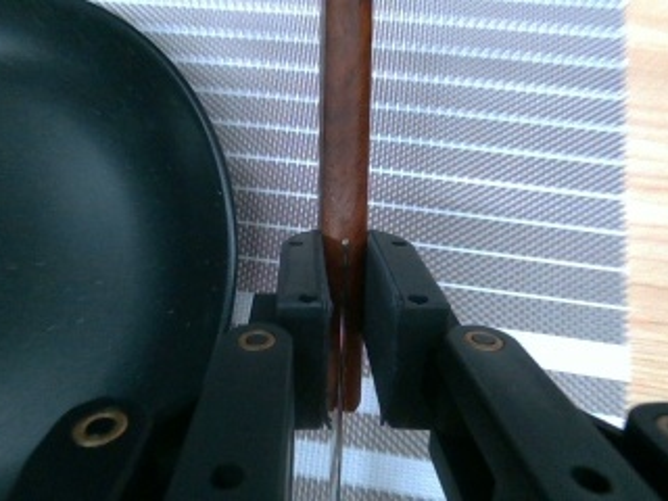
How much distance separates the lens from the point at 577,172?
0.16 metres

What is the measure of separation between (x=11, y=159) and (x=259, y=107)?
0.311 feet

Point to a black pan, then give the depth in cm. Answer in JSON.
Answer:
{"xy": [13, 209], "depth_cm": 15.6}

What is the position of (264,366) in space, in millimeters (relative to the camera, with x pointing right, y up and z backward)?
(-10, -17, -64)

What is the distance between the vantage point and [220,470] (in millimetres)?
48

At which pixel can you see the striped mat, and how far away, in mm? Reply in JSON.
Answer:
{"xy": [485, 157], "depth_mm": 165}

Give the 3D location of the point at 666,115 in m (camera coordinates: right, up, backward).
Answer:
(0.116, 0.047, -0.168)

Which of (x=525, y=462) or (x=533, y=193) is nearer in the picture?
(x=525, y=462)

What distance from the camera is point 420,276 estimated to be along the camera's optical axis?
0.09 m

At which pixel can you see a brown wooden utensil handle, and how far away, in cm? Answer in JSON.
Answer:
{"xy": [347, 126], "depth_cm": 9.8}

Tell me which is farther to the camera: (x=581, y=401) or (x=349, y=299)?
(x=581, y=401)

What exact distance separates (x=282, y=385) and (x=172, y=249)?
4.00 inches

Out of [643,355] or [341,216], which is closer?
[341,216]

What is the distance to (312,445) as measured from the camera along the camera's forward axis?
5.80 inches

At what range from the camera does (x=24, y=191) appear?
0.516 feet

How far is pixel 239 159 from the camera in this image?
0.543ft

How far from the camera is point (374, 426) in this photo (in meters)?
0.15

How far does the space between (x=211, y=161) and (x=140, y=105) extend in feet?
0.12

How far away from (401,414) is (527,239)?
9.9 cm

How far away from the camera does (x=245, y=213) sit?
0.16 meters
